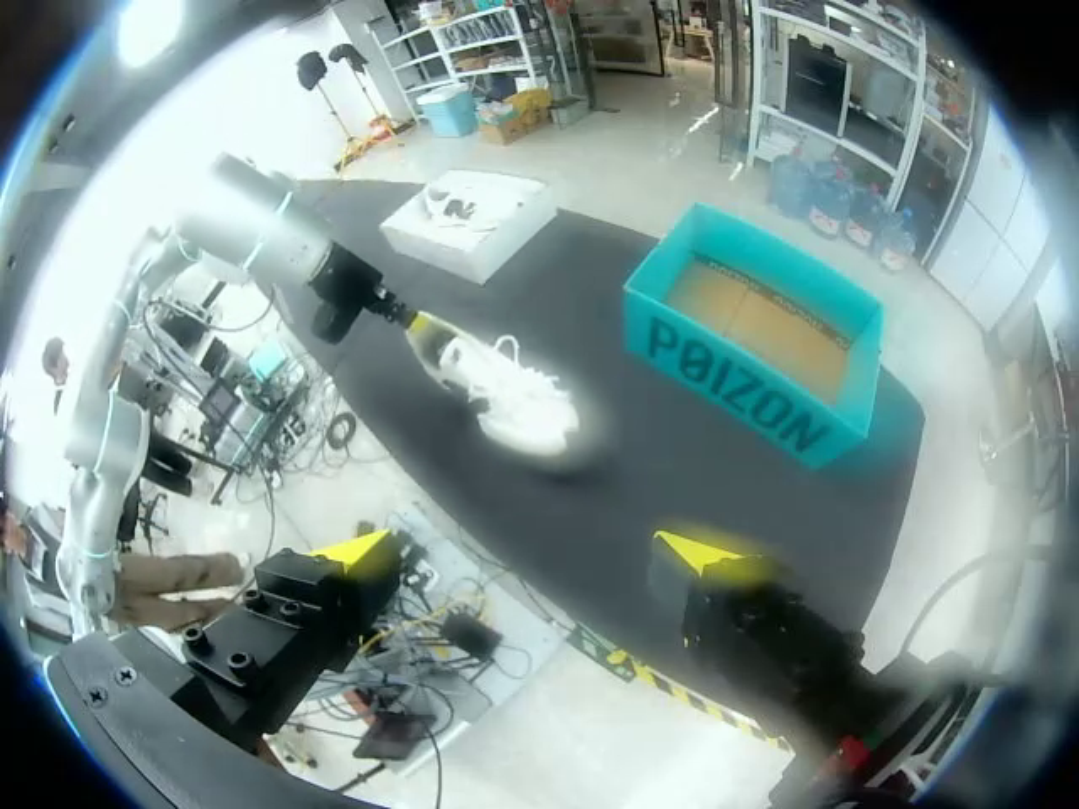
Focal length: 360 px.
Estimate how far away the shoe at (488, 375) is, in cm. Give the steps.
Actual span ≈ 26.1 cm
Endpoints: (424, 314), (567, 450)
Span in pixels = √((567 - 424)² + (450 - 314)²) = 197 px
Distance from the camera = focal length × actual span / span in pixels = 360 × 26.1 / 197 = 47.7 cm
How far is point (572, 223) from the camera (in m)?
0.775
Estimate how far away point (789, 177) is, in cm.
136.7
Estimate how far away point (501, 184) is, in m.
0.793
